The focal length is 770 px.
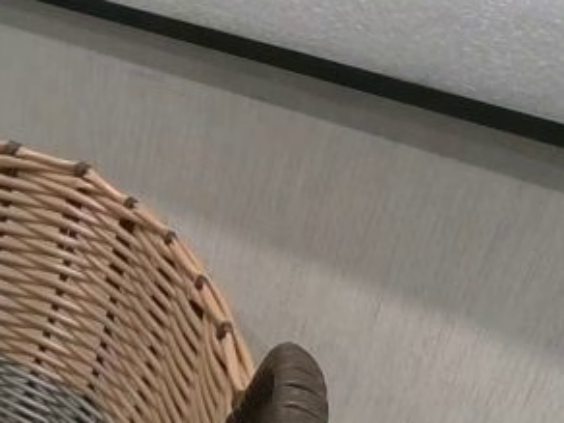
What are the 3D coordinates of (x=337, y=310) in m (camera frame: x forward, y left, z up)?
(0.487, -0.034, -0.063)

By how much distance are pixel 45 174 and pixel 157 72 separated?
122mm

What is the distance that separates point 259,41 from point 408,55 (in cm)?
8.3

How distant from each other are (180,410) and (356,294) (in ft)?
0.551

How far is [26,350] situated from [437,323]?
24.2 centimetres

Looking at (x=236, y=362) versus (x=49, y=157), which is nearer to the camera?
(x=236, y=362)

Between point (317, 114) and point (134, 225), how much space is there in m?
0.136

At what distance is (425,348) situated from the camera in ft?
1.542

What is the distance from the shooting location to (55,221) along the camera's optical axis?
15.94 inches

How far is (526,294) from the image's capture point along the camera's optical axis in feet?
1.433

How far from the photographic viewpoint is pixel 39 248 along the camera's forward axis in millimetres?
408

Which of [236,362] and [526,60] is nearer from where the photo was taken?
[236,362]

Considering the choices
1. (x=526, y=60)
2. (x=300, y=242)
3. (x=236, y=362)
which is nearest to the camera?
(x=236, y=362)

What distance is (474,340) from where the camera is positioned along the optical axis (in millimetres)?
457

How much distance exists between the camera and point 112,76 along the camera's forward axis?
0.507 m

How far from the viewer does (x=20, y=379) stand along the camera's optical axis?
1.391ft

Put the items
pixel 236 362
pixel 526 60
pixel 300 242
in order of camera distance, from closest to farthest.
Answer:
pixel 236 362
pixel 526 60
pixel 300 242

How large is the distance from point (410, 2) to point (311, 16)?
0.054 m

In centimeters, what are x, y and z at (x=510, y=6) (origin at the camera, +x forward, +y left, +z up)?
(38.3, -10.9, 9.8)

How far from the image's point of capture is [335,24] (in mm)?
418

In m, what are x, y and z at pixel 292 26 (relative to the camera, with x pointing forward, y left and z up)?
(0.427, -0.005, 0.101)

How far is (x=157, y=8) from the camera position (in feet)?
1.499
